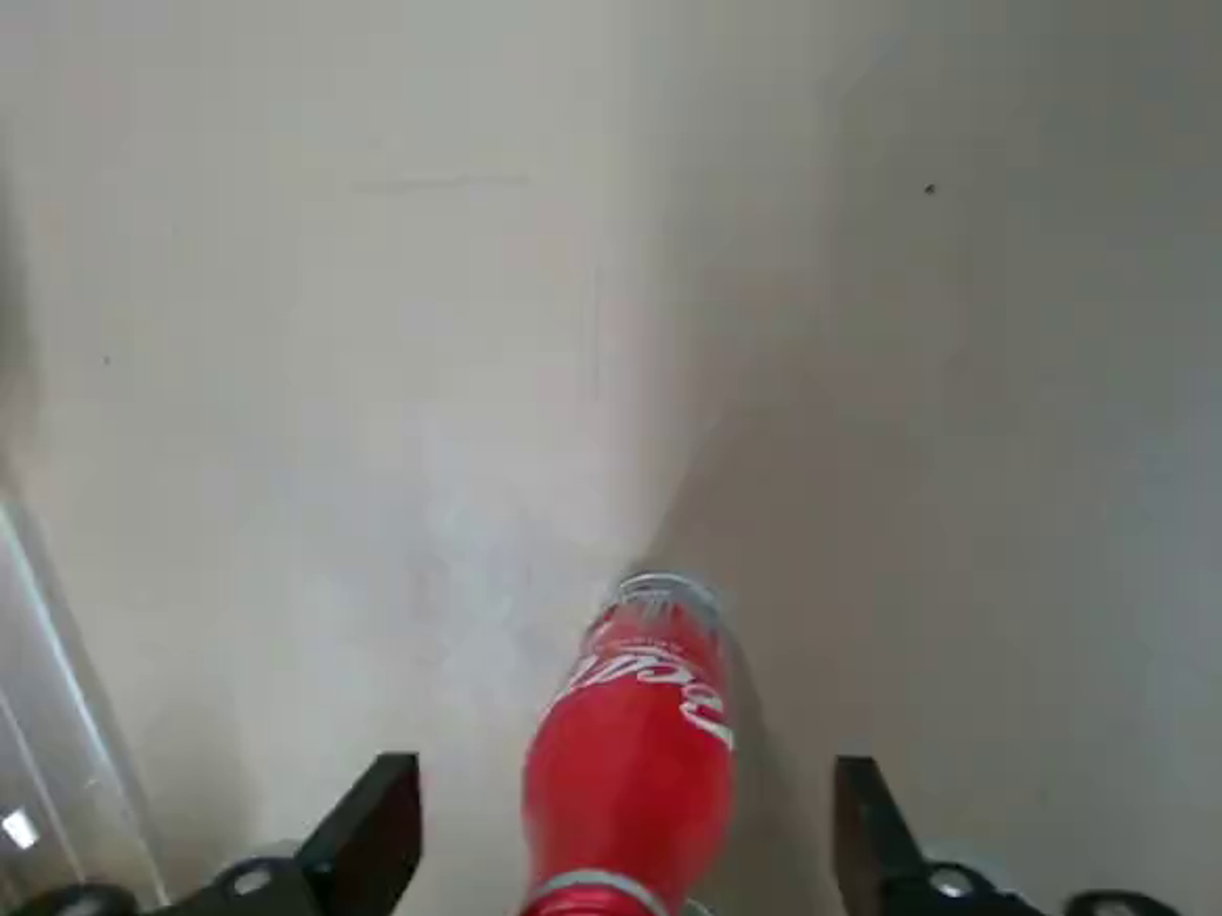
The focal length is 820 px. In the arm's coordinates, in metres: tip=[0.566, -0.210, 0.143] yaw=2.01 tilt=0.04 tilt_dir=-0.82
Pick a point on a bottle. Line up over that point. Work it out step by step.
Bottle: pixel (625, 784)
Spot straight below the gripper: (637, 754)
Error right in the image ≈ -0.002 m
Error up in the image ≈ -0.004 m
Image right, in the arm's axes = (cos(yaw), sin(yaw)) = (cos(2.01), sin(2.01)) = (-0.425, 0.905)
Image up, in the arm's axes = (-sin(yaw), cos(yaw)) = (-0.905, -0.425)
Move = error right · image right + error up · image up = -0.002 · (-0.425, 0.905) + (-0.004) · (-0.905, -0.425) = (0.004, 0.000) m
New position = tip + move = (0.566, -0.210) + (0.004, 0.000) = (0.570, -0.210) m
Length of the move = √(0.004² + 0.000²) = 0.004 m
Lined up before the move (within 0.02 m)? 0.004 < 0.02, so yes
